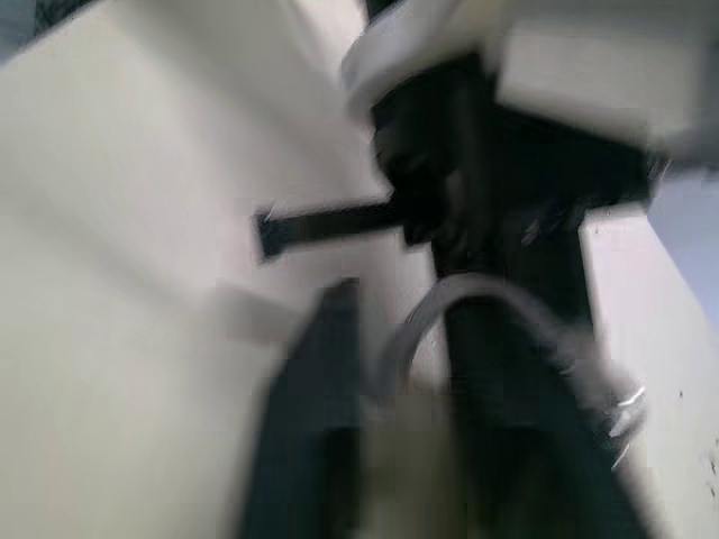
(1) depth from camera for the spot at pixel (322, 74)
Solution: approximately 7.4 inches
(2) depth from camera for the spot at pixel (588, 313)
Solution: approximately 3.7 inches
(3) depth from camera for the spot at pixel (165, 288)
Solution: approximately 4.6 inches
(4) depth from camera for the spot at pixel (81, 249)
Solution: approximately 4.2 inches
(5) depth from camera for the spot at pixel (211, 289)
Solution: approximately 4.9 inches
